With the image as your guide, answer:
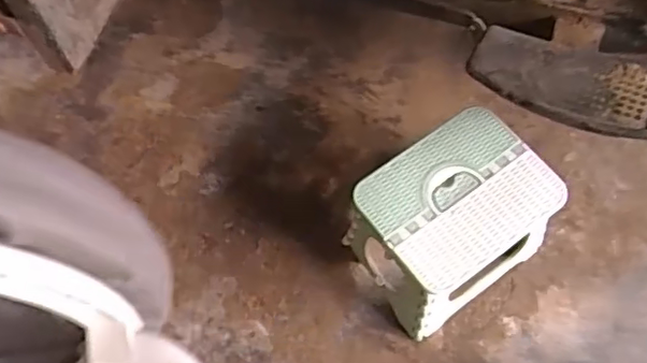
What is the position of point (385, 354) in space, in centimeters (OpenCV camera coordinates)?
(8.8, 24.9, 90.5)

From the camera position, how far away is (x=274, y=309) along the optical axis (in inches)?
36.98

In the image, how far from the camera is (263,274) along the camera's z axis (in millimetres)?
959

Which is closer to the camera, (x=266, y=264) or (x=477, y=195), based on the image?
(x=477, y=195)

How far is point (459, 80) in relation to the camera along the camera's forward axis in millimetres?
1081

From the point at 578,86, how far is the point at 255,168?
563 millimetres

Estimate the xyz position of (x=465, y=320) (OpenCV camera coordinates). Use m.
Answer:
(0.207, 0.202, 0.920)

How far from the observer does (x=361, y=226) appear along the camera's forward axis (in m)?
0.865

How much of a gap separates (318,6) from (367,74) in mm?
151

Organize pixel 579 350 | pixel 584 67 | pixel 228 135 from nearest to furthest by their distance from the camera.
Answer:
pixel 584 67, pixel 579 350, pixel 228 135

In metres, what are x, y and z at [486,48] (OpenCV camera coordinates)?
(0.197, -0.160, 0.764)

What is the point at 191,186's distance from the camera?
3.416 ft

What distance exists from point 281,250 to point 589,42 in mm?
522

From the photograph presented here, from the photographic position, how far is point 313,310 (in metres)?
0.940

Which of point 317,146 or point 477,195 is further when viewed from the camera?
point 317,146

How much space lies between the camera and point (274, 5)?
1.148m

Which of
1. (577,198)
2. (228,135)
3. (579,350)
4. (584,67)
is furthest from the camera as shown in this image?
(228,135)

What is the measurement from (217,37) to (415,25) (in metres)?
0.361

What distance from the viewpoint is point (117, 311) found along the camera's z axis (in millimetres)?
230

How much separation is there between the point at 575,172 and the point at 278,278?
504 mm

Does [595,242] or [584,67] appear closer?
[584,67]

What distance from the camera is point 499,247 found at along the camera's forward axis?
29.99 inches

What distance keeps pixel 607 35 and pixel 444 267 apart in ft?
1.217
